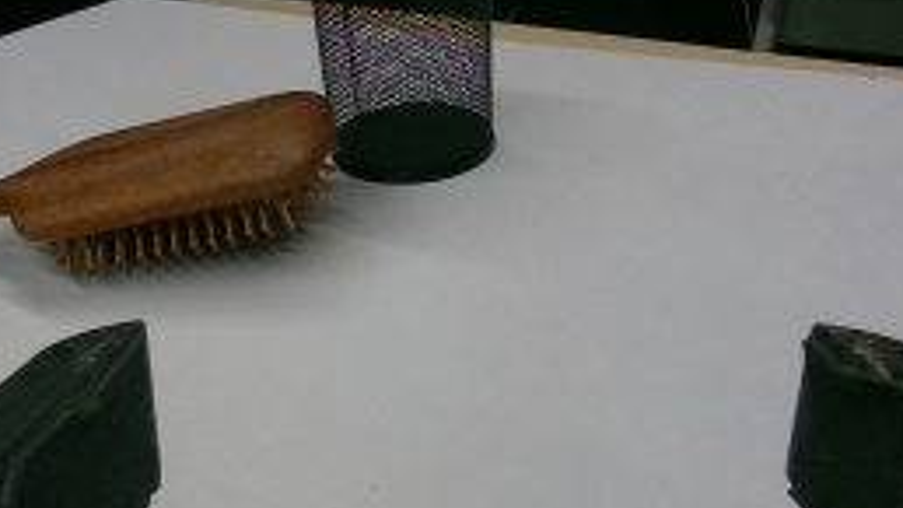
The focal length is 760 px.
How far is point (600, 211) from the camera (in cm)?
32.0
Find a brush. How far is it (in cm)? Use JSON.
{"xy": [162, 162], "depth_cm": 29.5}
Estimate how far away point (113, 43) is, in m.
0.564
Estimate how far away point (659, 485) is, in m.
0.204
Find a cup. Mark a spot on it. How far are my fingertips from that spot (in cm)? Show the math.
Where the fingertips would meet: at (464, 354), depth ≈ 11.2 cm
Cup: at (407, 50), depth ≈ 31.8 cm
Ahead = object depth - fingertip depth = 31.8 - 11.2 = 20.6 cm
Right of the fingertips ≈ -0.8 cm
Down from the fingertips ≈ -11.5 cm
Straight-line distance = √(ahead² + right² + down²) = √(20.6² + (-0.8)² + (-11.5)²) = 23.6 cm
